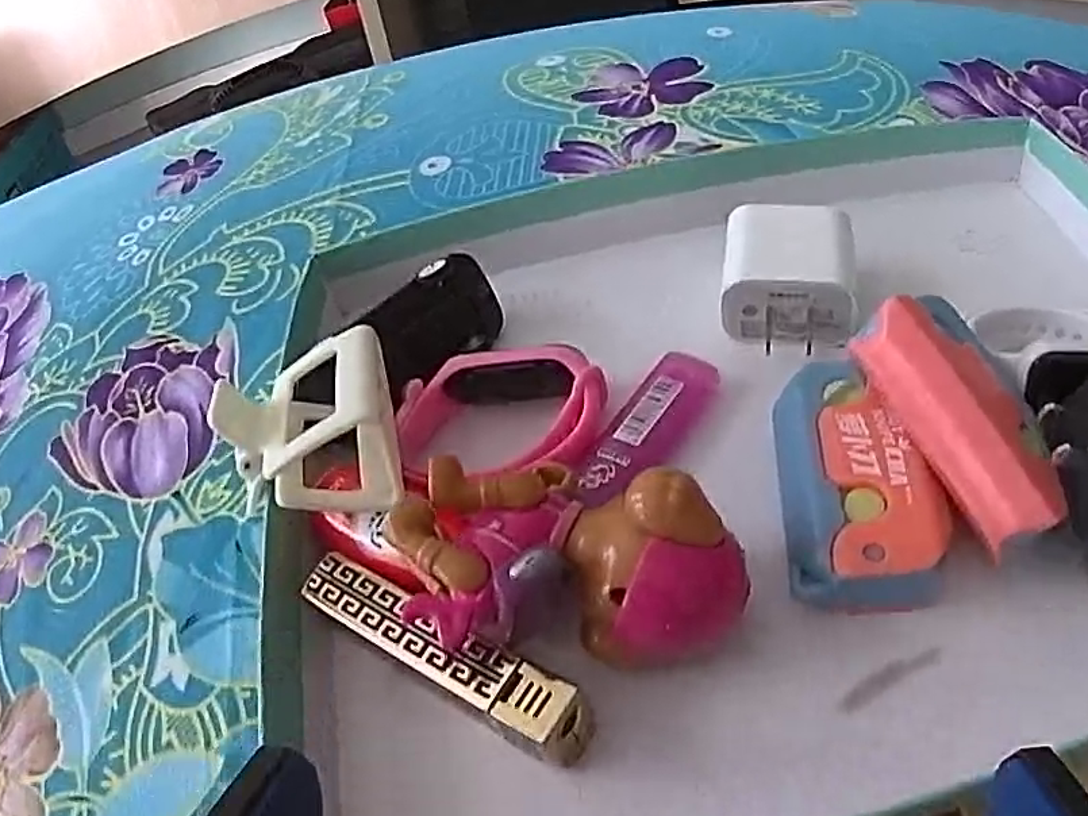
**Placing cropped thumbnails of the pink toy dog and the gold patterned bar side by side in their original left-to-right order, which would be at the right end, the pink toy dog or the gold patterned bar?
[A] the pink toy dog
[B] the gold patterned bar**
A

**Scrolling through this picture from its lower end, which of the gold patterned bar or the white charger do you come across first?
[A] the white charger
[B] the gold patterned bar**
B

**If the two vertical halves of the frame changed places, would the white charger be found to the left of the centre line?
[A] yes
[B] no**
A

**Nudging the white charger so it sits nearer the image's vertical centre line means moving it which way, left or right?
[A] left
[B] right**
A

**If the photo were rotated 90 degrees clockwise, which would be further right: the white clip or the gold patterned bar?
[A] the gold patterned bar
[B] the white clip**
B

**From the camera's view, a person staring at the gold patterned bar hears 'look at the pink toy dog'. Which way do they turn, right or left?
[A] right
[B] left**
A

